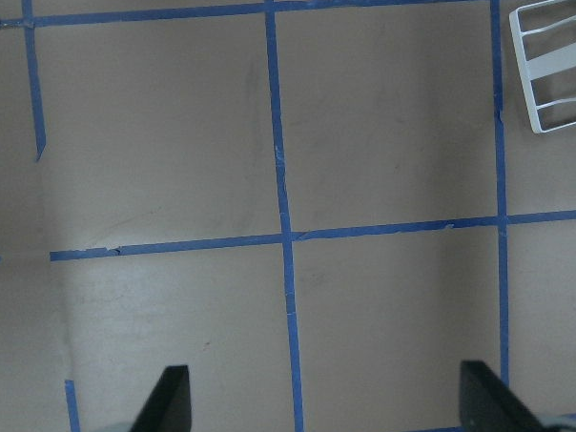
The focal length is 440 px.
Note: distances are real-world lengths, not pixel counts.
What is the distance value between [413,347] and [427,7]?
0.368 m

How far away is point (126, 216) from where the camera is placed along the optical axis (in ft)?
1.537

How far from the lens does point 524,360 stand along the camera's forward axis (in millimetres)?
507

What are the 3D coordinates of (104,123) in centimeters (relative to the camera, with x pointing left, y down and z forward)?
(18.9, -9.6, 45.8)

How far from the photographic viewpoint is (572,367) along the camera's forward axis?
0.510 m

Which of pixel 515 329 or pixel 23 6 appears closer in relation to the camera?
pixel 23 6

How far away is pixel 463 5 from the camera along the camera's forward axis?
462mm

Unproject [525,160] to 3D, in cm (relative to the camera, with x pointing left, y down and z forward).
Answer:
(-26.0, -6.0, 48.2)

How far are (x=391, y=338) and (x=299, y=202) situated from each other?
0.184m

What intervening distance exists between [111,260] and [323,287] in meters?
0.230

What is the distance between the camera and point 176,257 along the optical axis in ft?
1.561

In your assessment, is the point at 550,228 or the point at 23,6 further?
the point at 550,228

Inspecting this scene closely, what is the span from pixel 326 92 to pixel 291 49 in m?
0.058

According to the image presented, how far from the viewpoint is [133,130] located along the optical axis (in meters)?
0.460

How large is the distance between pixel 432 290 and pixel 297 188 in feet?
0.620

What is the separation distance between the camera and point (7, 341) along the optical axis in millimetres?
476

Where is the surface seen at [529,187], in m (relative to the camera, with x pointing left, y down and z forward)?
(-0.265, -0.031, 0.486)

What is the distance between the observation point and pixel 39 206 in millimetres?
463

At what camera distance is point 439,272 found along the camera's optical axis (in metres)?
0.491

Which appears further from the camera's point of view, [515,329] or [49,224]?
[515,329]

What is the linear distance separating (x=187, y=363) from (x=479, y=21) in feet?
1.584
